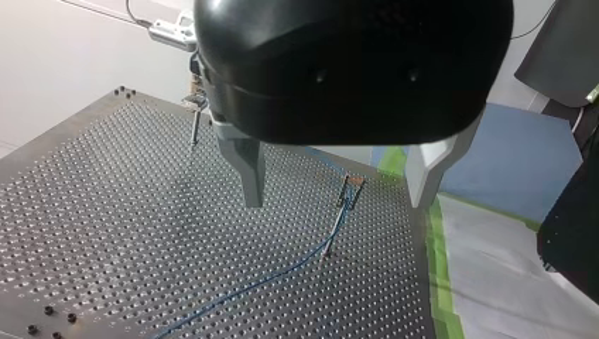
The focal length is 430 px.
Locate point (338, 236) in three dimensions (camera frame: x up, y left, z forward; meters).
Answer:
(-0.104, -0.066, 0.828)

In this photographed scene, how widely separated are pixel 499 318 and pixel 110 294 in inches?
25.21

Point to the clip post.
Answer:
(339, 215)

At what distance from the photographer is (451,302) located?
0.759m

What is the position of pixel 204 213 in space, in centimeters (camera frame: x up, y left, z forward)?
(-5.6, 18.1, 77.5)

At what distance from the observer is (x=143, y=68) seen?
5.073 feet

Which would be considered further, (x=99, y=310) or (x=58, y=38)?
(x=58, y=38)

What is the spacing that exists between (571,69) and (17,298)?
1.576 metres

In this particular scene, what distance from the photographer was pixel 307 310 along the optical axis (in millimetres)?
652

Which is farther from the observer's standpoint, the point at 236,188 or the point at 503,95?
the point at 503,95

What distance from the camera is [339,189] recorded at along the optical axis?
3.196 ft

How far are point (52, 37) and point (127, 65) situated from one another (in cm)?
28.0

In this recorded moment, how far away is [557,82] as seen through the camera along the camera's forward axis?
4.686ft

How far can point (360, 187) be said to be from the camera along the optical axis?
0.705 metres

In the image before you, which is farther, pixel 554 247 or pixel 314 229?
pixel 554 247

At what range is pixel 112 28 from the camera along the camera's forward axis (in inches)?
58.52

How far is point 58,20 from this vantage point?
1.500 meters

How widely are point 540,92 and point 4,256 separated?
5.129ft
